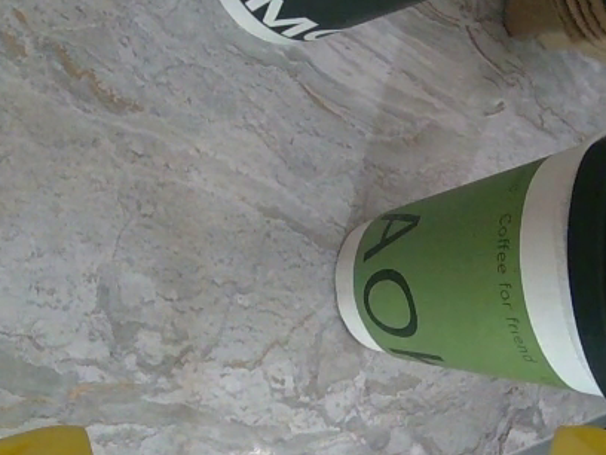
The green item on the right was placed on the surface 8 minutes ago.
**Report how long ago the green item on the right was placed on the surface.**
It was placed there 8 minutes ago.

**What's the camera's distance to the spot at [470, 281]? Roughly is fine. Write numbers in words.**
seven inches

**How far does the spot at [470, 281] sit from the point at [505, 116]? Roughly is fine. Write numbers in words.**
eight inches

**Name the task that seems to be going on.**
Picking up or handling cups

**What distance separates the desk at [52, 179] from the camera? Roughly is fine. Write numbers in words.**
seven inches

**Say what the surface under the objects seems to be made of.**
Marble or marble-patterned stone

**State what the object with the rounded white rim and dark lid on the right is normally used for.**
It is normally used for holding a drink.

